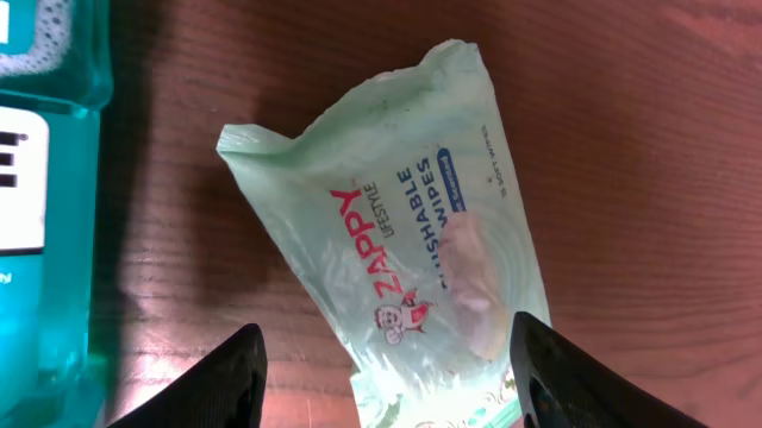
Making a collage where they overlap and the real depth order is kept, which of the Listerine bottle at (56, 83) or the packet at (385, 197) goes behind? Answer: the packet
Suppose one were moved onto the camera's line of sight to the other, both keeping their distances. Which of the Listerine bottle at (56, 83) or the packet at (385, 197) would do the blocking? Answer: the Listerine bottle
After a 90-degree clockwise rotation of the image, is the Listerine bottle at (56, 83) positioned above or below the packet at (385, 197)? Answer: above
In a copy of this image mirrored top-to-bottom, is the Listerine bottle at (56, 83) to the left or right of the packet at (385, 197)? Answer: left
